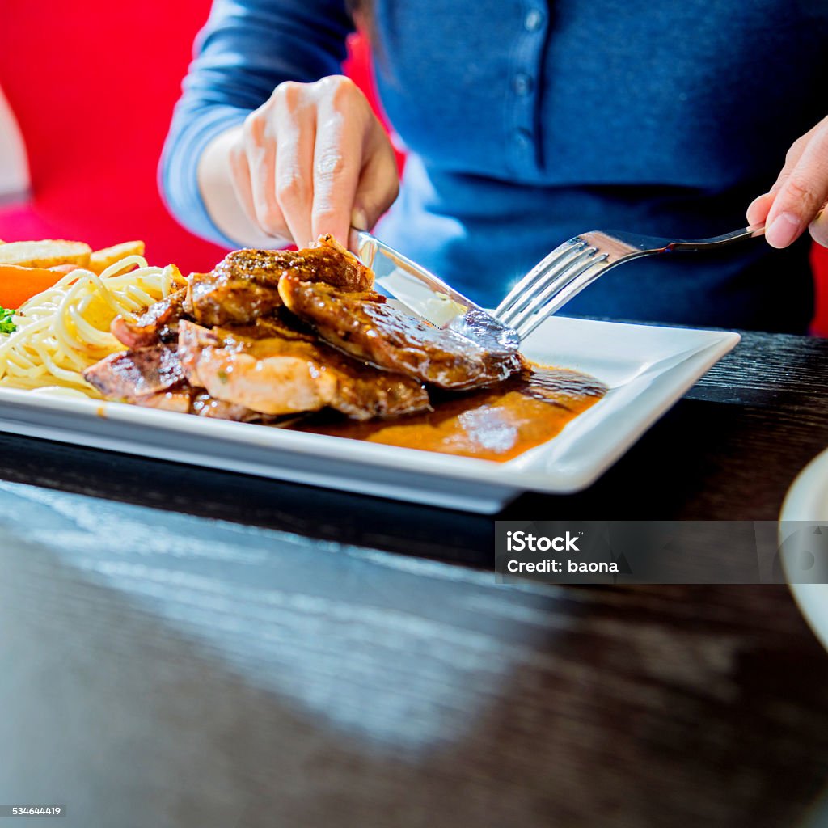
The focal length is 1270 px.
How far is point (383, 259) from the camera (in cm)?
66.0
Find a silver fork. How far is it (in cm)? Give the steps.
Pixel: (587, 268)
Edges: (495, 310), (761, 223)
Apparent span = √((761 - 495)² + (310 - 223)²) = 280 px
Actual span ≈ 12.9 cm
Distance = focal length · actual span / apparent span = 1270 · 12.9 / 280 = 58.5 cm
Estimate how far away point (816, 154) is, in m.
0.604
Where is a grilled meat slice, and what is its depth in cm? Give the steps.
Pixel: (292, 376)
Edges: (178, 351), (428, 406)
Apparent span = √((428 - 178)² + (406 - 351)²) = 256 px
Actual span ≈ 9.8 cm
Distance = focal length · actual span / apparent span = 1270 · 9.8 / 256 = 48.6 cm
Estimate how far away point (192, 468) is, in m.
0.473
